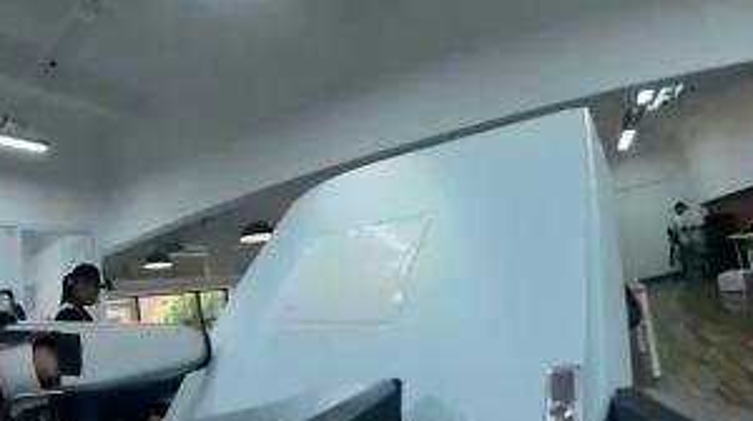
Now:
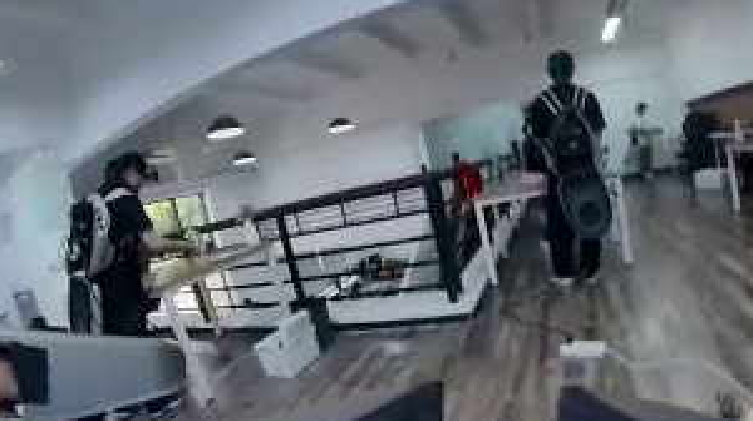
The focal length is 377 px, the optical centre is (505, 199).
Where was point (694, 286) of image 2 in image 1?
[724, 401]
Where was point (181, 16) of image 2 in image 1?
[226, 131]
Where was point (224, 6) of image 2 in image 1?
[267, 126]
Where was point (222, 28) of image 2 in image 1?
[264, 147]
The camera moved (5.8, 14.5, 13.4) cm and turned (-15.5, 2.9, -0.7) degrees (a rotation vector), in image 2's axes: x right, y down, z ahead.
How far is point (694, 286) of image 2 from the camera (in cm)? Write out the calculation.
Same point in image 1: (724, 401)
Lens distortion: too large to triangulate
Depth by eye: about 231.4 cm
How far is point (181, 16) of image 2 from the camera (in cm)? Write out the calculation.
Same point in image 1: (226, 131)
Lens distortion: too large to triangulate
Depth by eye: about 252.2 cm
